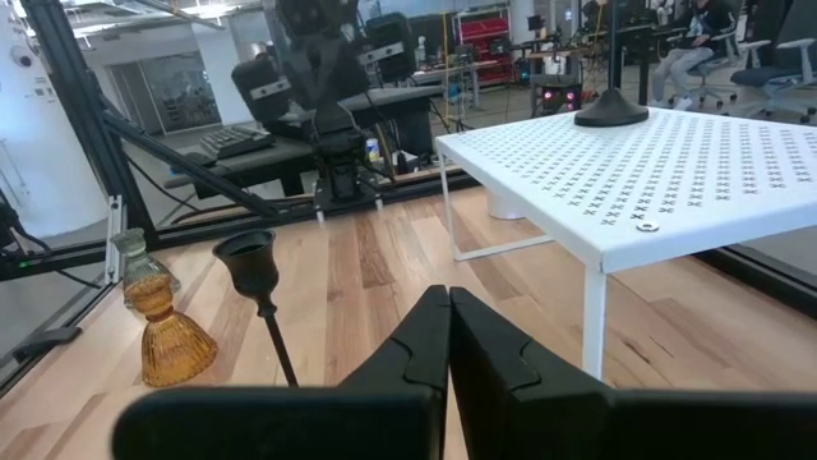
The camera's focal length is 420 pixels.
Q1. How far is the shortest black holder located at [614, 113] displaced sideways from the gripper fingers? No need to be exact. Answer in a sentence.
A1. The TCP must translate sideways to align with the shortest black holder located at [614, 113], by 18 cm right.

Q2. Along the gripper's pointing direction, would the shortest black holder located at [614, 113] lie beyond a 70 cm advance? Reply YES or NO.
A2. NO

